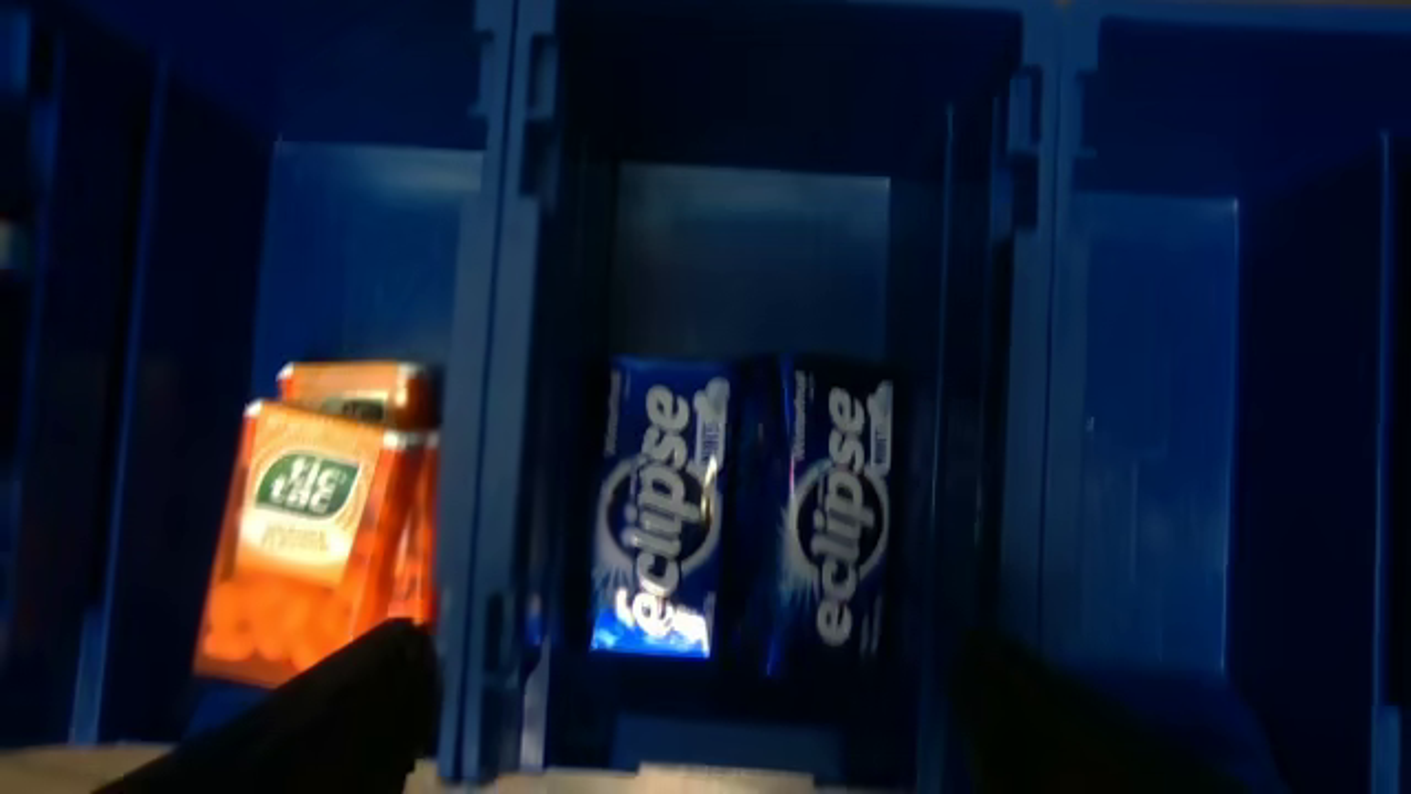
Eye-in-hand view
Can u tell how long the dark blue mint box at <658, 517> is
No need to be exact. 0.07 meters
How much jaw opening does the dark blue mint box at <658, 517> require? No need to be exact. 0.03 meters
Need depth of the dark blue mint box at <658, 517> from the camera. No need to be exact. 0.18 meters
